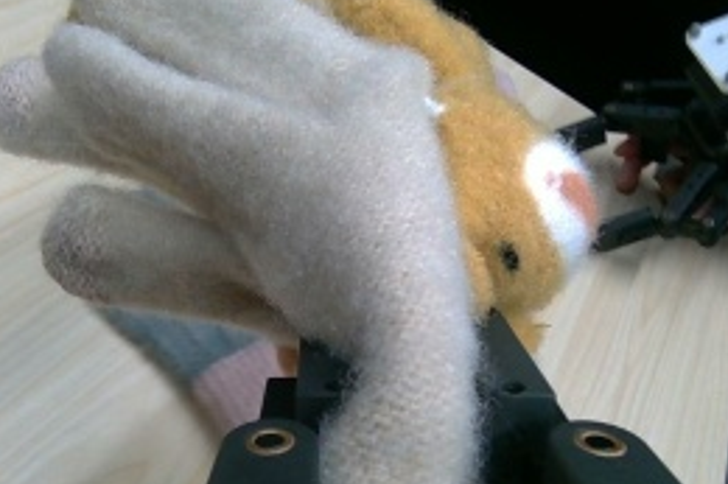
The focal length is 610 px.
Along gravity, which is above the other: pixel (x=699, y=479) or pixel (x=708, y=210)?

Pixel (x=708, y=210).

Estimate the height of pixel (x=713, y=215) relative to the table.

Roughly 5.6 centimeters.

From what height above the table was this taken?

Roughly 23.5 centimeters.

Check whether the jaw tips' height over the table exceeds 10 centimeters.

Yes.

